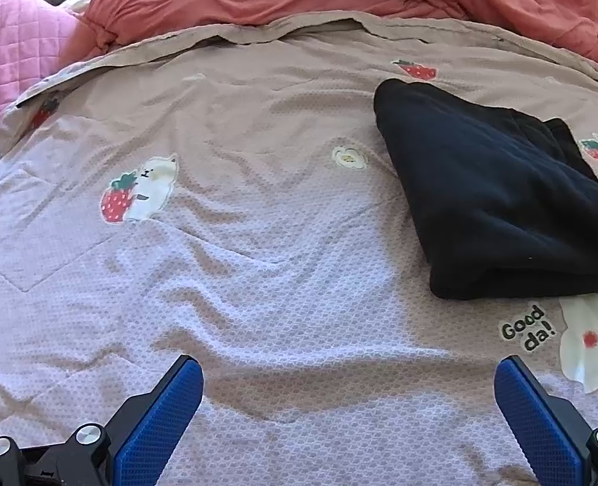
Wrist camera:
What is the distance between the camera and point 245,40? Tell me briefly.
20.6 in, roughly.

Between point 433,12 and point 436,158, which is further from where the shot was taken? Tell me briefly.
It's point 433,12.

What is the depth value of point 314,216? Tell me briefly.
Depth: 11.7 in.

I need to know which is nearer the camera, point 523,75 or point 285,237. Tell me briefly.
Should be point 285,237.

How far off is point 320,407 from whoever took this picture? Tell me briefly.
It's roughly 7.8 in from the lens.

